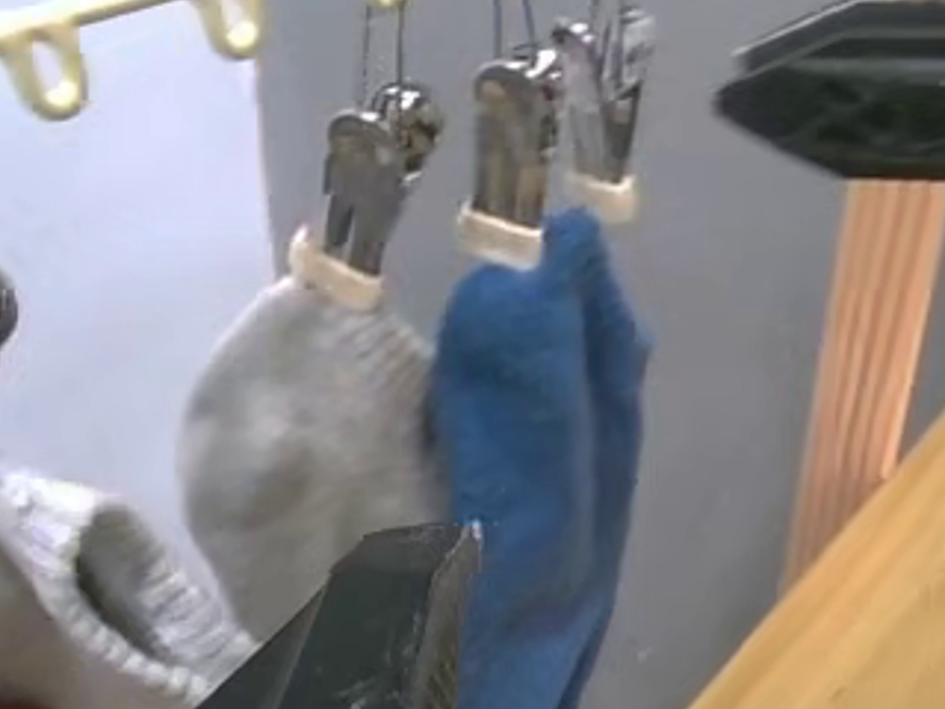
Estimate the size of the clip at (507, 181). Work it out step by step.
Real size ≈ 4.7 cm
Opposite edges: (497, 262), (524, 51)
Size in pixels = √((524 − 497)² + (262 − 51)²) = 213 px
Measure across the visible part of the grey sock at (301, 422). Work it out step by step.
Real size ≈ 6.9 cm
Opposite edges: (187, 499), (423, 342)
Size in pixels = √((423 − 187)² + (499 − 342)²) = 283 px
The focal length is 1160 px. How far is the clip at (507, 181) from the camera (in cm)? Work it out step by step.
Distance from the camera = focal length × real size / size in pixels = 1160 × 4.7 / 213 = 25.6 cm
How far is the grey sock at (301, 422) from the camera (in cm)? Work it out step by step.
Distance from the camera = focal length × real size / size in pixels = 1160 × 6.9 / 283 = 28.3 cm
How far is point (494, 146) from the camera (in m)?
0.268
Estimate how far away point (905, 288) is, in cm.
54.5
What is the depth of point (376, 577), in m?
0.082
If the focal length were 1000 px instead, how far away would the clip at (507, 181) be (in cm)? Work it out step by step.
Distance from the camera = focal length × real size / size in pixels = 1000 × 4.7 / 213 = 22.1 cm
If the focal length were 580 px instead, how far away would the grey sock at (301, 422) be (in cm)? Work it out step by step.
Distance from the camera = focal length × real size / size in pixels = 580 × 6.9 / 283 = 14.1 cm
